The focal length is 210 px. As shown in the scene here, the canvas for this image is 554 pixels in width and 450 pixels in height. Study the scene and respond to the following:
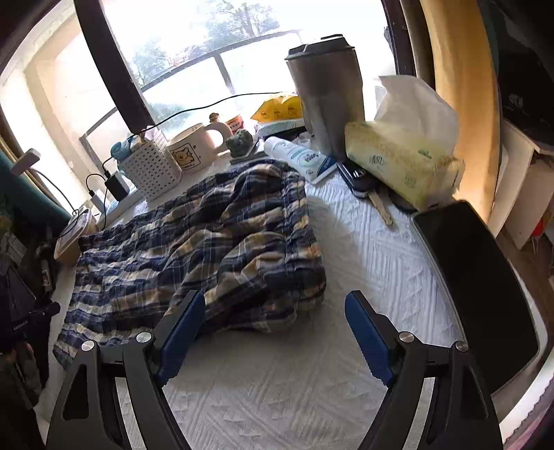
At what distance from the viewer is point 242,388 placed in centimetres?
13.0

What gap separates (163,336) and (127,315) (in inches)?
6.42

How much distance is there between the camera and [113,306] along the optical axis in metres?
0.185

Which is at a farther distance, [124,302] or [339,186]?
[339,186]

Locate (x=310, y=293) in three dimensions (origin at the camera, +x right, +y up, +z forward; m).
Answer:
(0.023, -0.037, 0.138)

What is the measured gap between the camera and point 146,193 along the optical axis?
1.281 feet

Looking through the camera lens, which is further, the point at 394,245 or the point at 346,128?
the point at 346,128

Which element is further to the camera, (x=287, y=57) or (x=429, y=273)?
(x=287, y=57)

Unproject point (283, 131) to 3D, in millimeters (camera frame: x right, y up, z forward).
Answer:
(13, 184, 338)

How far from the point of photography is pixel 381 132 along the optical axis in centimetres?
17.5

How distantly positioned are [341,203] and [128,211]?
0.478m

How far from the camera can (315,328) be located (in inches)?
5.83

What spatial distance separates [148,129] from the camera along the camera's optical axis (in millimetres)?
341

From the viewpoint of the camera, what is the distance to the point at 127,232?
291 mm

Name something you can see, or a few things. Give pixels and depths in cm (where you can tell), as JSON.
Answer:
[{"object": "bear mug", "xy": [190, 149], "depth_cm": 37.1}, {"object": "black slab", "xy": [478, 277]}, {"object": "steel tumbler", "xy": [325, 93], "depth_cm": 19.5}, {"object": "gathered waistband", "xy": [305, 235], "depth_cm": 15.2}]

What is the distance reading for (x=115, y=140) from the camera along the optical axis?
1.447 metres

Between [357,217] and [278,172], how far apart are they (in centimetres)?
9.0

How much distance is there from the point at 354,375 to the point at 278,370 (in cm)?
5.5
